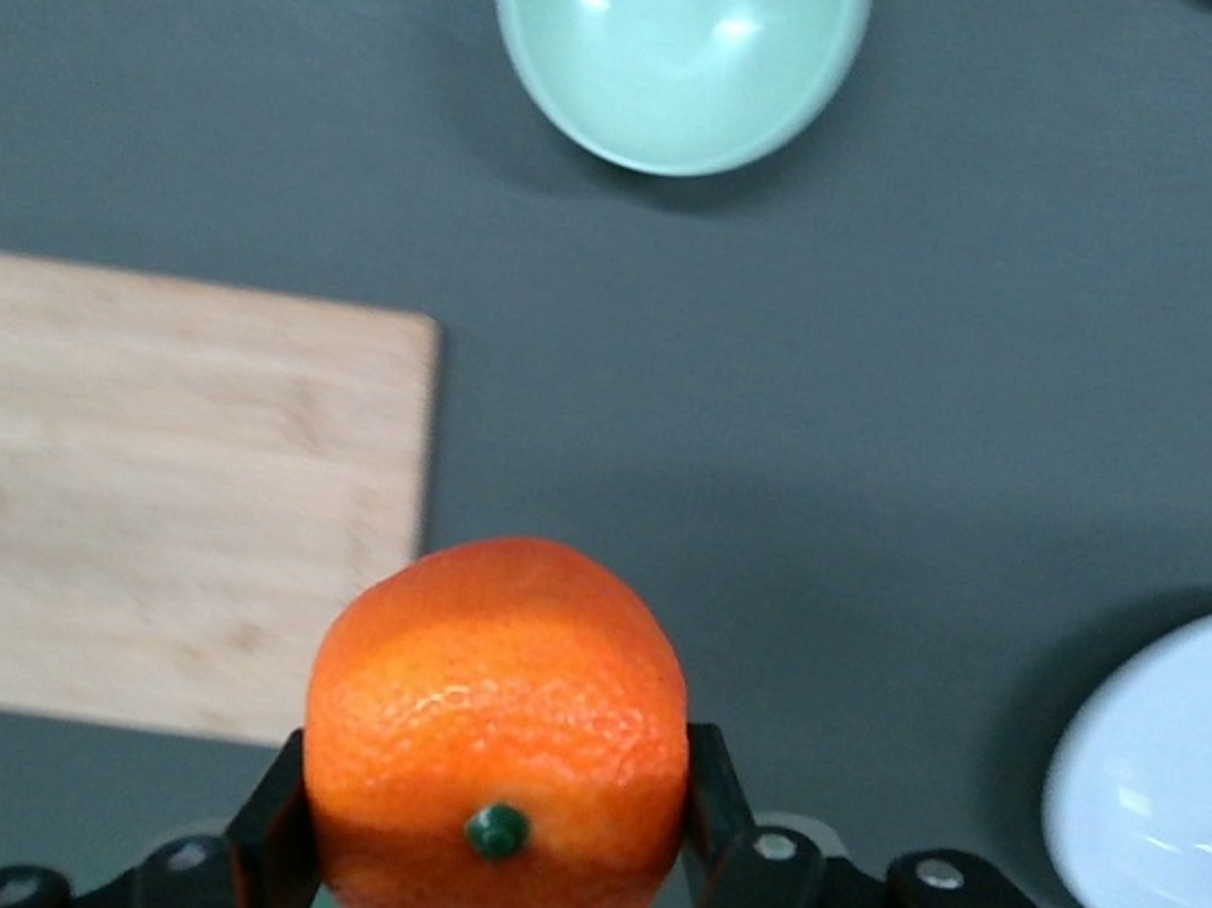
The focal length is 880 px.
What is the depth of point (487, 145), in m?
0.389
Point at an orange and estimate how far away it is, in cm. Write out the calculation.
Pixel: (498, 690)
Edges: (305, 754), (685, 754)
Span in the image = 685 - 305 = 380 px
True span ~ 5.8 cm
Distance from the camera = focal length * true span / span in the image = 880 * 5.8 / 380 = 13.4 cm
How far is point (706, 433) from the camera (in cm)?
42.6
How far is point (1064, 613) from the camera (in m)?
0.452
